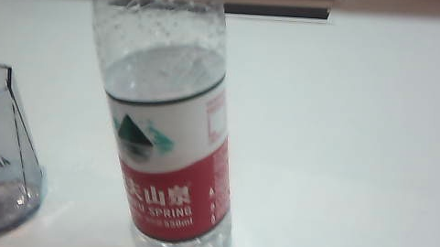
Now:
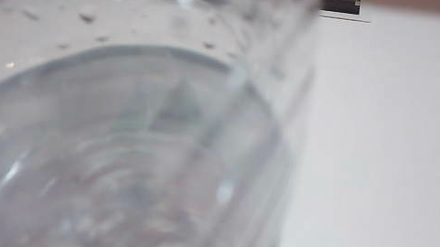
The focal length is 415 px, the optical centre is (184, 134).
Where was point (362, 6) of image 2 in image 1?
[331, 13]
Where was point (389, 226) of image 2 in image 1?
[311, 144]
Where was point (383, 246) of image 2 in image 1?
[305, 153]
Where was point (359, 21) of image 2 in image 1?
[325, 24]
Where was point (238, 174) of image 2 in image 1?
hidden
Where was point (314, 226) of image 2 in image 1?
[266, 145]
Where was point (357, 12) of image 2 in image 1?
[326, 17]
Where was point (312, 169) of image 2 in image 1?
[271, 118]
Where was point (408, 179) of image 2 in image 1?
[330, 121]
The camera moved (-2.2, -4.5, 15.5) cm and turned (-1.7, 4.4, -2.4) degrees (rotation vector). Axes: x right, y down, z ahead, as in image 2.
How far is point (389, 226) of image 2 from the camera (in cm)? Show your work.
Match in image 1: (311, 144)
Lens distortion: small
Corrected for the turn = (311, 144) rotated by (1.7, -4.4, 2.4) degrees = (277, 136)
Disparity in x = 277 − 389 = -112 px
Pixels from centre = 277 − 184 = 93 px
Depth = (focal length × move right − pixels from centre × move ahead) ÷ disparity = (415 × (-2.2) − 93 × 15.5) ÷ (-112) = (-913 − 1441.5) ÷ (-112) = -2354.5 ÷ (-112) = 21.0 cm
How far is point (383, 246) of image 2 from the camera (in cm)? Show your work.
Match in image 1: (305, 153)
Lens distortion: small
Corrected for the turn = (305, 153) rotated by (1.7, -4.4, 2.4) degrees = (270, 145)
Disparity in x = 270 − 383 = -113 px
Pixels from centre = 270 − 184 = 86 px
Depth = (focal length × move right − pixels from centre × move ahead) ÷ disparity = (415 × (-2.2) − 86 × 15.5) ÷ (-113) = (-913 − 1333) ÷ (-113) = -2246 ÷ (-113) = 19.9 cm
